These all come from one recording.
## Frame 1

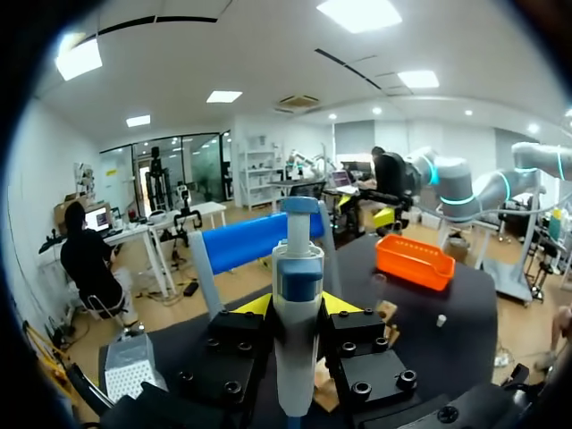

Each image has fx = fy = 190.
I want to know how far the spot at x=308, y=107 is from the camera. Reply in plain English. I'd estimate 4.20 m.
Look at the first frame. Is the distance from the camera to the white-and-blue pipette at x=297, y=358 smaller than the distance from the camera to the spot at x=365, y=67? Yes.
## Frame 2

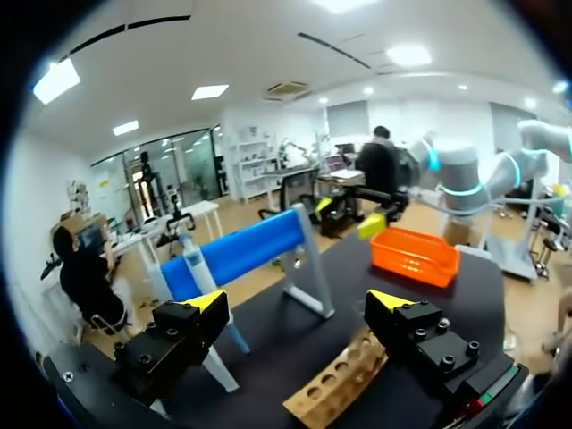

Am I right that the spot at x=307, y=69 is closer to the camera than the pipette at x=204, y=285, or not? No.
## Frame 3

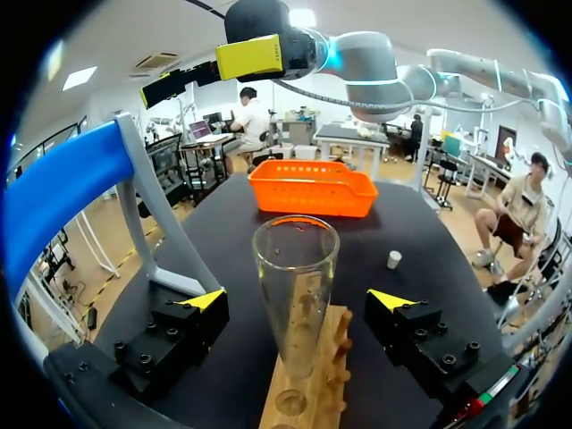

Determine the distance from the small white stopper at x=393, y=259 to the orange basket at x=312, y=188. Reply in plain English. The distance is about 0.21 m.
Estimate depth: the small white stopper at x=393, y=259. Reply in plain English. 0.28 m from the camera.
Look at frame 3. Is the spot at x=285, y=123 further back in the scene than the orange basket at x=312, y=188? Yes.
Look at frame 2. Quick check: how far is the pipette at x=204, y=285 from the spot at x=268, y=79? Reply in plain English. Roughly 3.86 m in a straight line.
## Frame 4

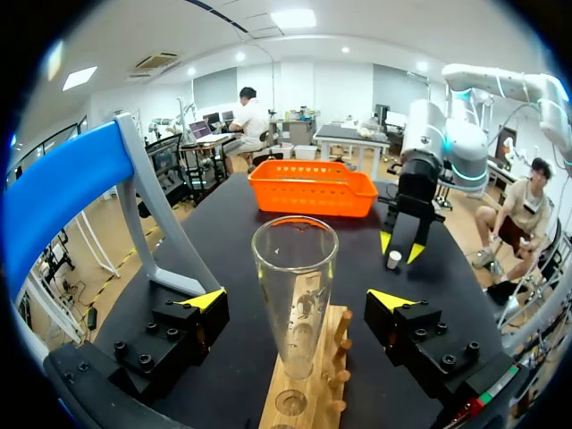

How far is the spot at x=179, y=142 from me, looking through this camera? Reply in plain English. It's roughly 1.20 m from the lens.
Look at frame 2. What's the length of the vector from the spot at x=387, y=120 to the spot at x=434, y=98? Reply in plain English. Around 1.62 m.
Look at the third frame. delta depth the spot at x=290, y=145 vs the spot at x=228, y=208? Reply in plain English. Approximately 3.02 m.
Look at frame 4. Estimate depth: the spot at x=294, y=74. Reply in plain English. Roughly 3.69 m from the viewpoint.
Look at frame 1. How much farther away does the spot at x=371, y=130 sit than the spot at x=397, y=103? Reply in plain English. It's 1.97 m deeper.
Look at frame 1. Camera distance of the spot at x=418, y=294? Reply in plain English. Roughly 0.46 m.
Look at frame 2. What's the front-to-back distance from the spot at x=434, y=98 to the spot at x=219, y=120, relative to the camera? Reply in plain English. Approximately 1.42 m.
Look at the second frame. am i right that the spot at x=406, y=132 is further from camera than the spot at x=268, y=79 Yes.
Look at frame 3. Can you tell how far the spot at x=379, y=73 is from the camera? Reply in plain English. Approximately 0.21 m.
